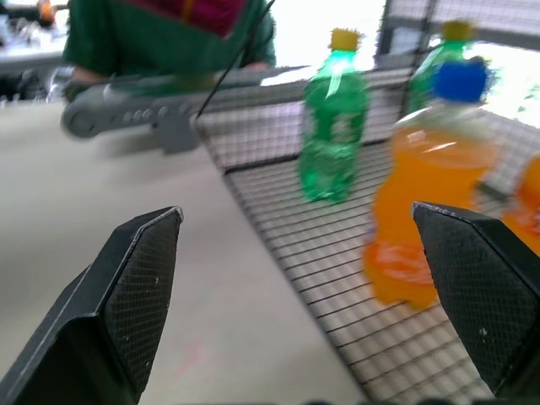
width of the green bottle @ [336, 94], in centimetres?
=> It measures about 5.6 centimetres.
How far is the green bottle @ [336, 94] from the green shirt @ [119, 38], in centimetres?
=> Best guess: 70.3 centimetres.
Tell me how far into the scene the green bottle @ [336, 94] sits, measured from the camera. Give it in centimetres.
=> The depth is 29.4 centimetres.
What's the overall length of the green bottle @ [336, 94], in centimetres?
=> Estimated 15.7 centimetres.
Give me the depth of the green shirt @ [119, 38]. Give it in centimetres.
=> Approximately 78.4 centimetres.
